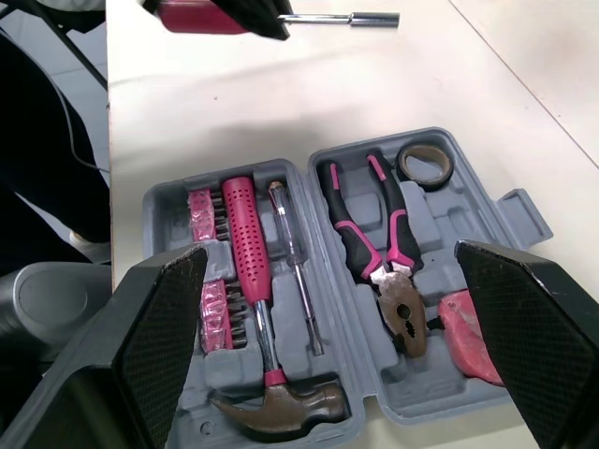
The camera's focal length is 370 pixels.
1. Quick one: the spot at <572, 134> or the spot at <159, 243>, which is farther out from the camera?
The spot at <572, 134>.
2. Which is nearer in depth, the spot at <280, 112> or the spot at <441, 331>?
The spot at <441, 331>.
3. please estimate depth for the spot at <367, 42>
Around 379 millimetres.
4. The spot at <276, 398> or the spot at <320, 61>: which one is nearer the camera?
The spot at <276, 398>.
